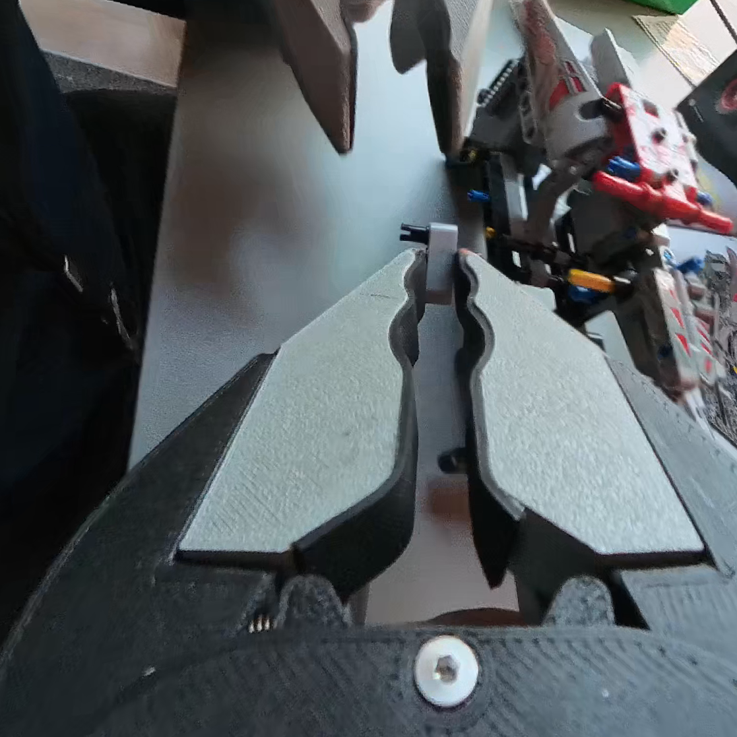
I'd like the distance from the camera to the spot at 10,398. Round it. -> Its depth is about 21 cm.
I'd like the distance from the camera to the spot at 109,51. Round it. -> Its depth is about 118 cm.
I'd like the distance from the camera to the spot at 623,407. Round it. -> Its depth is about 8 cm.
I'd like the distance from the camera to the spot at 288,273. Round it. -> Its depth is about 19 cm.
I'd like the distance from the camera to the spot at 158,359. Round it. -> Its depth is about 16 cm.
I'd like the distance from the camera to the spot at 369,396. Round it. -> Its depth is about 9 cm.
